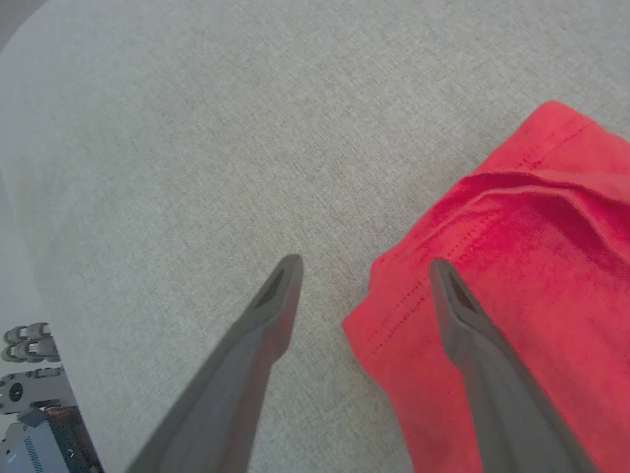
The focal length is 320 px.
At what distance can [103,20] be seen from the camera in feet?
0.949

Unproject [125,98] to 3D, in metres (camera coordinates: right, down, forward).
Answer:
(-0.137, -0.101, 0.250)

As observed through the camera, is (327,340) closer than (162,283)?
Yes

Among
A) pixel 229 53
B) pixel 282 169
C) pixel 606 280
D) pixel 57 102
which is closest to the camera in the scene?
pixel 606 280

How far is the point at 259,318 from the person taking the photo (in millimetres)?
84

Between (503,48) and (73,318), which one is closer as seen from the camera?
(503,48)

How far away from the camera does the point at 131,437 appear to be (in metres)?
0.182

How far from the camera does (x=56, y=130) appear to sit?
26.9 cm

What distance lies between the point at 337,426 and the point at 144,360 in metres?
0.114

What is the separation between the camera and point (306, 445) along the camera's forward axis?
0.148 metres

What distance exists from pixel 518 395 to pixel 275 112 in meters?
0.189

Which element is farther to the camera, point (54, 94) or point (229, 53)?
point (54, 94)

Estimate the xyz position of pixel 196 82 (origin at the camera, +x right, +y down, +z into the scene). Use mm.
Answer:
(-80, -105, 229)

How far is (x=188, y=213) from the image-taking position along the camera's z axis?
0.201 metres

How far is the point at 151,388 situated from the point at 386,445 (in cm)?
12.8

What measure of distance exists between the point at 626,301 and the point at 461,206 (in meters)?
0.069

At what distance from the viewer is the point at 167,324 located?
0.620 feet

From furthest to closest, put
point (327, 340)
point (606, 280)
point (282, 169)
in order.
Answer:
point (282, 169), point (327, 340), point (606, 280)

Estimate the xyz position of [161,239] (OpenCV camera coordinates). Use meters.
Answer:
(-0.091, 0.002, 0.204)

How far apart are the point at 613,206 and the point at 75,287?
28.7 cm

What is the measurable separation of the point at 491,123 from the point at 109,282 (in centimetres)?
24.2

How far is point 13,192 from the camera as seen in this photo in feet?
0.885

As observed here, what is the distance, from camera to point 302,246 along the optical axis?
172 mm
